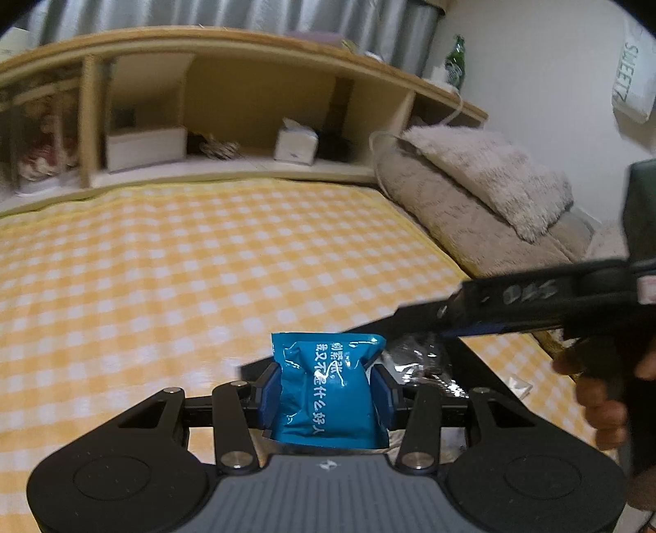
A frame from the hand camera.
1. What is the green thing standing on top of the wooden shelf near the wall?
It looks like a green glass bottle.
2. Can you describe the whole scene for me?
A black gripper is at a small blue packet with white Chinese writing, above a bed or table covered in yellow and white checked cloth. Behind it is a curved wooden shelf holding boxes and other small items, with a fluffy pillow and folded bedding on the right. A hand is holding another black device at the right edge.
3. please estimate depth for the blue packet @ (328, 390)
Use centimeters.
13.9 centimeters, roughly.
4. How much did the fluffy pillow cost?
I can't tell from the photo.
